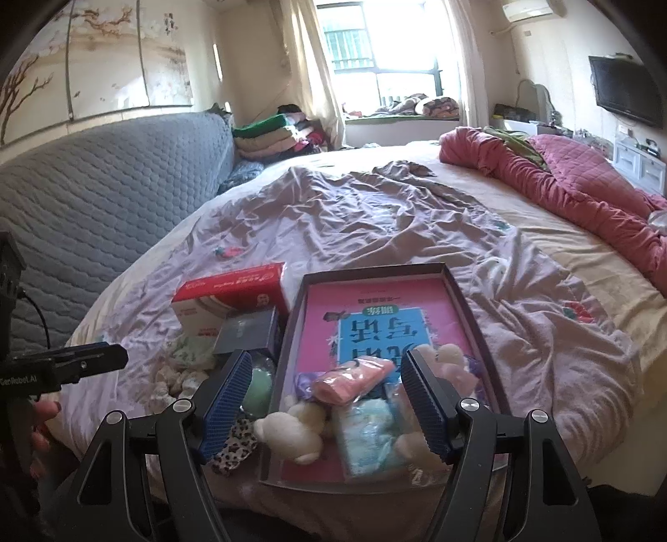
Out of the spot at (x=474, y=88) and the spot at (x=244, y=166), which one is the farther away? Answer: The farther one is the spot at (x=474, y=88).
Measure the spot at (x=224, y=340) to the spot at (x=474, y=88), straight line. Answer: Looks like 3.32 m.
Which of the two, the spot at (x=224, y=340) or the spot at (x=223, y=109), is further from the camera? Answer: The spot at (x=223, y=109) is the more distant one.
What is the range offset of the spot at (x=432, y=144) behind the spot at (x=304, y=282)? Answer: Estimated 1.22 m.
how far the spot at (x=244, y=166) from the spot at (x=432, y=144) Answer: It comes to 1.38 m.
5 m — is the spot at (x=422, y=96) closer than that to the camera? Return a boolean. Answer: true
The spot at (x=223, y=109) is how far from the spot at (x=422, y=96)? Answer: Just about 2.47 m.
